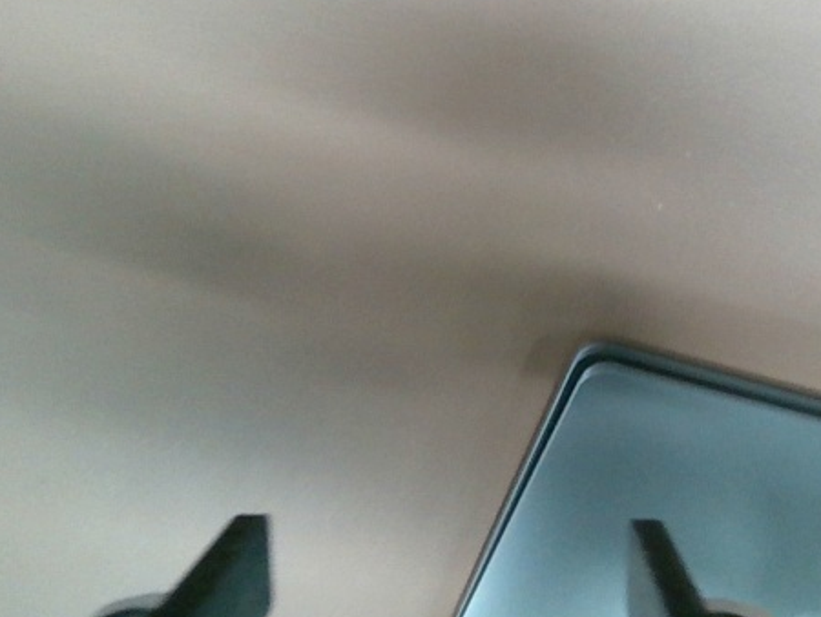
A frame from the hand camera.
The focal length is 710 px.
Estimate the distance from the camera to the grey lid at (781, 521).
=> Roughly 28.5 cm
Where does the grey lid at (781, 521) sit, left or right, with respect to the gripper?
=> Right
